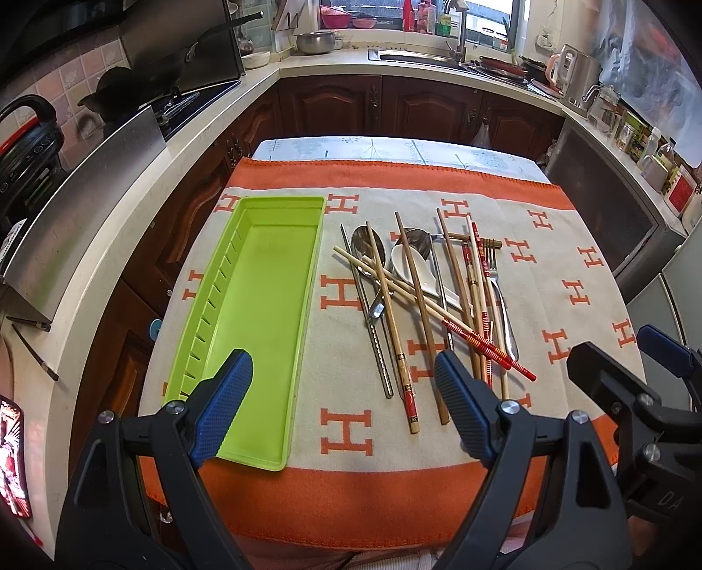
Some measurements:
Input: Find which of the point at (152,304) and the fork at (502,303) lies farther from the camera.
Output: The point at (152,304).
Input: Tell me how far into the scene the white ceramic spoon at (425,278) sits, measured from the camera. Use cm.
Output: 30.0 centimetres.
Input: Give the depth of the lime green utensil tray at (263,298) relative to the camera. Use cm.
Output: 29.3 centimetres.
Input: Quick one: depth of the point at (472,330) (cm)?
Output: 24.8 centimetres.
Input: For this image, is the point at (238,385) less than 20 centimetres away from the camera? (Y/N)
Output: Y.
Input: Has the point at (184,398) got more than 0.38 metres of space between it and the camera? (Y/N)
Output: N.
